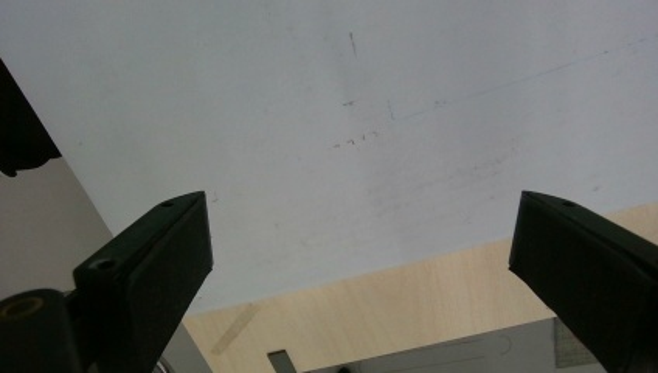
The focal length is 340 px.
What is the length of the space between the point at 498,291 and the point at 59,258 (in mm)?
1288

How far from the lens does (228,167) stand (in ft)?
0.850

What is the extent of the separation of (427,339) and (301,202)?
204mm

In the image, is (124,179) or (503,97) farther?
(124,179)

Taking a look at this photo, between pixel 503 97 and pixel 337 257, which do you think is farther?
pixel 337 257

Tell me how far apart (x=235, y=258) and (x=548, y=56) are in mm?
282

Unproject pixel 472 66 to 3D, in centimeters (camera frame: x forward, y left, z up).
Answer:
(23.0, -9.9, 8.2)

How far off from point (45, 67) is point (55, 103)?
2.5 centimetres

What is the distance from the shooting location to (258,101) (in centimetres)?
24.0

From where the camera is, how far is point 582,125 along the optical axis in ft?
0.800

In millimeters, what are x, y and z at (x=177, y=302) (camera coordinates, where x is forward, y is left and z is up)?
(79, 35, -27)

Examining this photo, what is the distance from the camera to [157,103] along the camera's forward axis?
242 mm

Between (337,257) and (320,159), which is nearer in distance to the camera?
(320,159)

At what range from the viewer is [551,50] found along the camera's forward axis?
226mm

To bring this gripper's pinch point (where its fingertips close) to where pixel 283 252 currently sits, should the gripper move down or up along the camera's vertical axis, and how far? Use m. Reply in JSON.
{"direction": "down", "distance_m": 0.050}

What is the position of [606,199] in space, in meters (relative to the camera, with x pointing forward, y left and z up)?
(0.265, -0.220, -0.011)

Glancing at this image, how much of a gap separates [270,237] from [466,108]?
18.1cm

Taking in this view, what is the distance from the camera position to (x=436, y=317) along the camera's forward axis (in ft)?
1.097

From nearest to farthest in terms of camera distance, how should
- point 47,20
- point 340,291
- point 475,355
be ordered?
1. point 47,20
2. point 340,291
3. point 475,355

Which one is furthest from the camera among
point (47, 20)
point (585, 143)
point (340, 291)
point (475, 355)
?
point (475, 355)

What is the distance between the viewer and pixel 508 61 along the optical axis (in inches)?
9.00

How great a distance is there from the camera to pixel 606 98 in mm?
237

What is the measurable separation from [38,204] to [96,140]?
103.8cm

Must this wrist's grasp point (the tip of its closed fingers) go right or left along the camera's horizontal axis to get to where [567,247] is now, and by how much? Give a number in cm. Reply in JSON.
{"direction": "right", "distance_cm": 4.6}

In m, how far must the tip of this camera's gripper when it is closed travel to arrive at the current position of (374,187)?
0.154

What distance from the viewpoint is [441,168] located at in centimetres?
25.8

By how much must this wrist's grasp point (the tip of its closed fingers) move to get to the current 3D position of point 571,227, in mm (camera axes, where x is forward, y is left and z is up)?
(-37, -46, -3)
